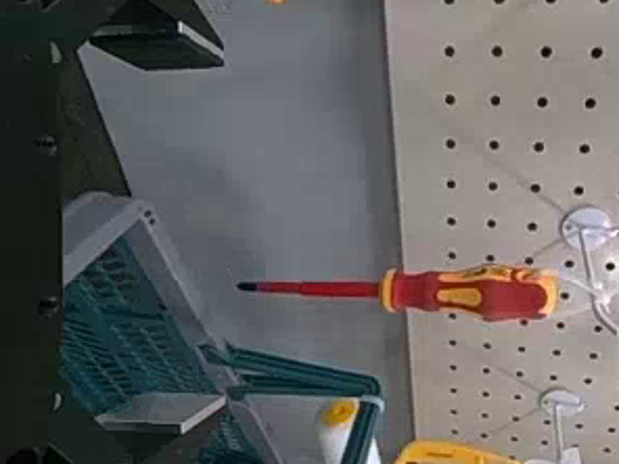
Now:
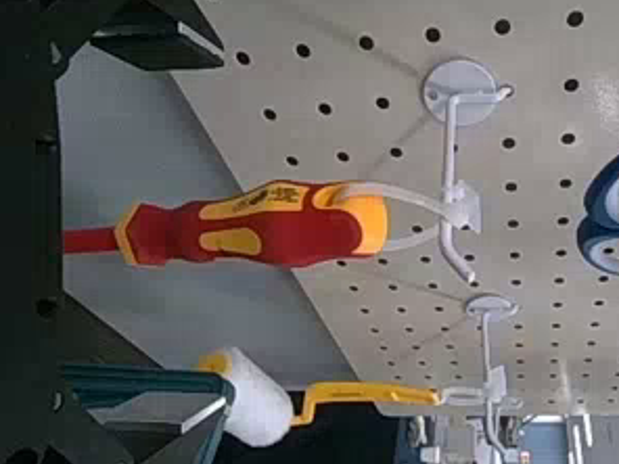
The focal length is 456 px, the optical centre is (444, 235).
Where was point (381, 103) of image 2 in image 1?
[531, 226]
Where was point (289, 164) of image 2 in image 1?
[449, 257]
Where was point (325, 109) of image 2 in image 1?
[491, 224]
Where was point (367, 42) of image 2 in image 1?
[535, 188]
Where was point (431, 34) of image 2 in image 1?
[578, 190]
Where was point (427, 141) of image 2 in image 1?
[554, 256]
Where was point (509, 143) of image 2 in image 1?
[610, 266]
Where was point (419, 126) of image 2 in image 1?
[552, 245]
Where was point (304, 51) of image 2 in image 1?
[493, 186]
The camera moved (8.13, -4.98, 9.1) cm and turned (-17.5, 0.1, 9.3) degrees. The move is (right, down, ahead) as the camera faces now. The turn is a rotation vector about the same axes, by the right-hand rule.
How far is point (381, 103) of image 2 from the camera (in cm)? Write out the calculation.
Same point in image 1: (531, 226)
Lens distortion: small
Corrected for the turn = (531, 226) rotated by (17.5, -0.1, -9.3) degrees = (521, 67)
Disparity in x = 521 - 381 = 140 px
Pixels from centre = 521 - 444 = 77 px
Depth = (focal length × move right - pixels from centre × move ahead) / disparity = (456 × 8.13 - 77 × 9.1) / 140 = (3707.28 - 700.7) / 140 = 3006.58 / 140 = 21.5 cm
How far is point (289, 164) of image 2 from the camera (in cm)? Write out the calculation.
Same point in image 1: (449, 257)
Lens distortion: small
Corrected for the turn = (449, 257) rotated by (17.5, -0.1, -9.3) degrees = (440, 115)
Disparity in x = 440 - 289 = 151 px
Pixels from centre = 440 - 444 = -4 px
Depth = (focal length × move right - pixels from centre × move ahead) / disparity = (456 × 8.13 - (-4) × 9.1) / 151 = (3707.28 - (-36.4)) / 151 = 3743.68 / 151 = 24.8 cm
